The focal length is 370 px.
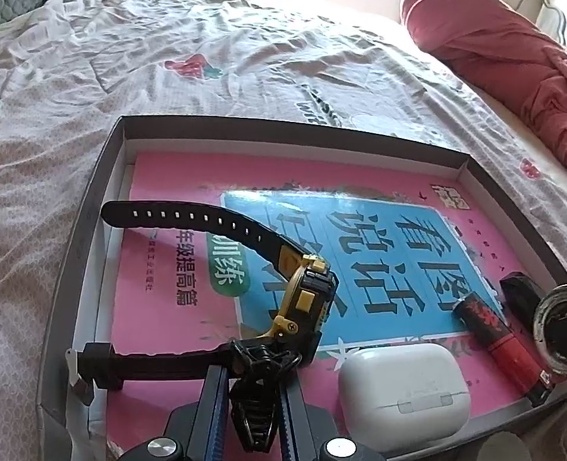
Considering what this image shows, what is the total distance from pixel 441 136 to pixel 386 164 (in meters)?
0.199

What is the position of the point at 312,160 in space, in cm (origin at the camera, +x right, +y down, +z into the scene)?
(2.3, -5.5, 28.5)

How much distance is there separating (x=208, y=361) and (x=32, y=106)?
0.313m

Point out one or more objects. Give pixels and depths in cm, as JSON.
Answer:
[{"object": "watch", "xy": [296, 302], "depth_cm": 12.7}]

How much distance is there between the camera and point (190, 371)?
0.114 meters

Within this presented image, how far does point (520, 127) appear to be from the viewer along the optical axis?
2.374 ft

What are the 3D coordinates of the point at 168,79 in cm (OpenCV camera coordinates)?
(-12.3, -17.2, 37.1)

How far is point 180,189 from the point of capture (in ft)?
0.740

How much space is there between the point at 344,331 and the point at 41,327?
5.58 inches

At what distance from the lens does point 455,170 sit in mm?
324

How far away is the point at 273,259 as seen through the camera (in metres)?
0.173

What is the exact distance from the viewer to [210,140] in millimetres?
258

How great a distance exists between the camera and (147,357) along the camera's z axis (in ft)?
0.371

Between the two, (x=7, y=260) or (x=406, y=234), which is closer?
(x=7, y=260)

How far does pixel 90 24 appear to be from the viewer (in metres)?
0.492

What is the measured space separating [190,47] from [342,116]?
0.780 ft

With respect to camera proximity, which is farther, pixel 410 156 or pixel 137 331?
pixel 410 156

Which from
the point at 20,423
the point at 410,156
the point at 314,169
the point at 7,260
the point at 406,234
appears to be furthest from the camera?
the point at 410,156
